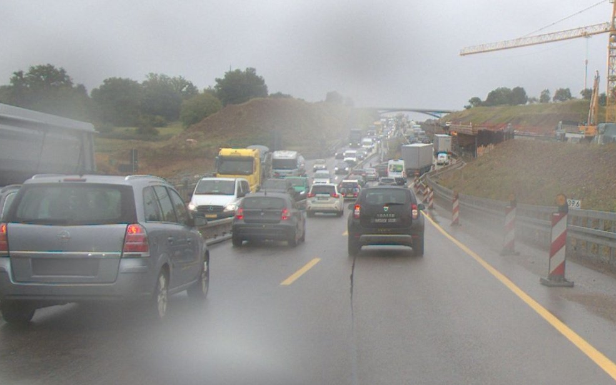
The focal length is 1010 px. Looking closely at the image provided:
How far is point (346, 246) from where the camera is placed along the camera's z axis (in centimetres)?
2294

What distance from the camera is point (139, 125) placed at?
34.6 ft

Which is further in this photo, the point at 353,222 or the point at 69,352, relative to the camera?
the point at 353,222

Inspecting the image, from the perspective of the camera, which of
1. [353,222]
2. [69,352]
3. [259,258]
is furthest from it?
[259,258]

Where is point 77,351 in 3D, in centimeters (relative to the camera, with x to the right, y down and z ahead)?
(-224, 149, 1022)

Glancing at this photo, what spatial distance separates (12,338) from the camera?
10373 mm

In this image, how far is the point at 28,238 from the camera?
34.3 ft

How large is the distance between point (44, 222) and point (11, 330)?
1318 millimetres

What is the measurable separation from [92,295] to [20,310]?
703mm

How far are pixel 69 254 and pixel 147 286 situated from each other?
0.84 meters

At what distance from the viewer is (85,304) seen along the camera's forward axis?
34.2ft

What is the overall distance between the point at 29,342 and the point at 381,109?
45.3 ft

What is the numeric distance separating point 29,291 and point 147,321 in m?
1.20

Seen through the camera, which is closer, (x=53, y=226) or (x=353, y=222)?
(x=53, y=226)

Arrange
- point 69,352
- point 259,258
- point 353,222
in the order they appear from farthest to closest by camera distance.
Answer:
point 259,258 > point 353,222 > point 69,352

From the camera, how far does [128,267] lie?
10.5m

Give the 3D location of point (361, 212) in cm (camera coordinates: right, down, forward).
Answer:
(122, 44, 2313)

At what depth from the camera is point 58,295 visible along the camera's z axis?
34.3 feet

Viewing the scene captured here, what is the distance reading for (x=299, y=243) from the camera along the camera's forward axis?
88.3 feet

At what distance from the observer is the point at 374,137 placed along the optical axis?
2302cm

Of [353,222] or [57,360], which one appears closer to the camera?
[57,360]

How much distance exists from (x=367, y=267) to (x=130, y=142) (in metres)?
12.9

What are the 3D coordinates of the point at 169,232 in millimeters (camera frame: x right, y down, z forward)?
(-1414, 396, 10684)
